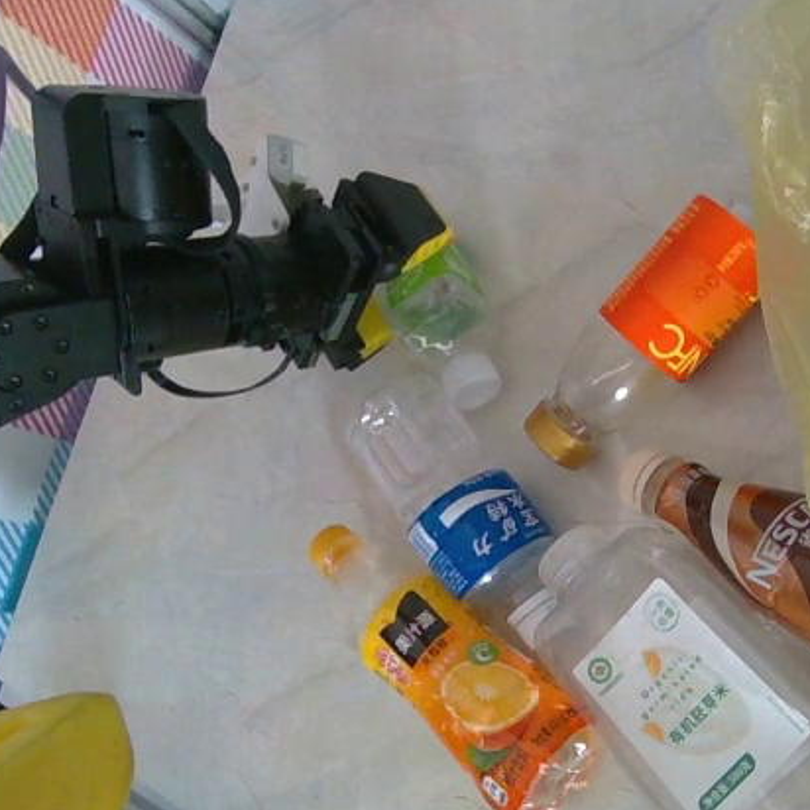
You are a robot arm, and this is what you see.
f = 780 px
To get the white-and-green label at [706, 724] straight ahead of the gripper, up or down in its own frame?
down
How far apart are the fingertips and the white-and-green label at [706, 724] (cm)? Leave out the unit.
25.2
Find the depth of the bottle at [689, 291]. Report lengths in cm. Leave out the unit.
36.5
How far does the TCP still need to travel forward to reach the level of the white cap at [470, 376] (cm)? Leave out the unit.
36.5
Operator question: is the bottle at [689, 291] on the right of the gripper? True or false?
true
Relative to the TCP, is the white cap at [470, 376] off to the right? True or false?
false
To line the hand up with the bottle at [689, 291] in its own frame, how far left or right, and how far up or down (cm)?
right by 8.7; down by 2.7
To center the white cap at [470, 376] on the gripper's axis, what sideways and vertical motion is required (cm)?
left by 2.0; down by 10.0
